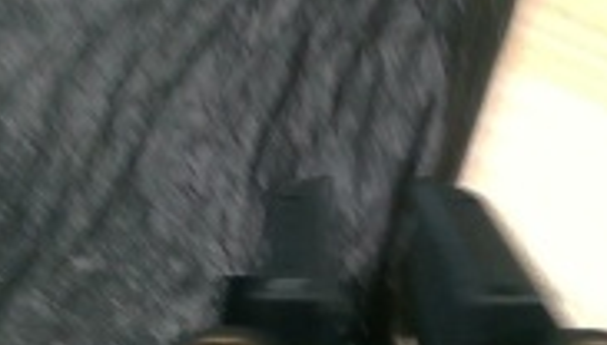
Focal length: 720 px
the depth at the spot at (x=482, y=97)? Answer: 0.130 metres
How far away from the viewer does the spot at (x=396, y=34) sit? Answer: 0.139 metres
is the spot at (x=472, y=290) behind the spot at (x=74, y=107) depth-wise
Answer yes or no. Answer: No
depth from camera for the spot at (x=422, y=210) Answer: 0.090 metres
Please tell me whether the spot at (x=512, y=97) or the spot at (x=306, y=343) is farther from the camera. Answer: The spot at (x=512, y=97)
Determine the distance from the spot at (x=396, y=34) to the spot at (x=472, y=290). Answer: 0.077 metres
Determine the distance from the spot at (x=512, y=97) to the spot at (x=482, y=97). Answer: 0.017 metres
